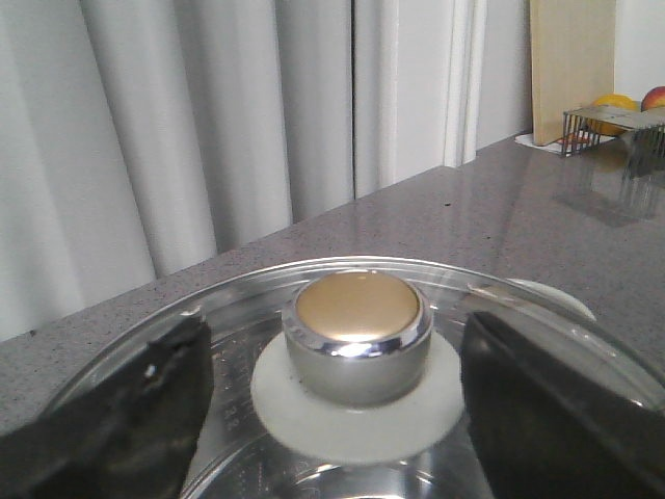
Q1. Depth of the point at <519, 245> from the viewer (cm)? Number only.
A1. 58.2

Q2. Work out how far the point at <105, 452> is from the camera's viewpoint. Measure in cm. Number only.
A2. 6.4

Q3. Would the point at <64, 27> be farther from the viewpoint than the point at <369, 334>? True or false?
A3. True

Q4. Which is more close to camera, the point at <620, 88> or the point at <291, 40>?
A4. point at <291, 40>

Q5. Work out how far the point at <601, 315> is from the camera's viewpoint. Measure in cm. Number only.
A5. 46.5

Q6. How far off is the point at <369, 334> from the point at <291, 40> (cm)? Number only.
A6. 56.0

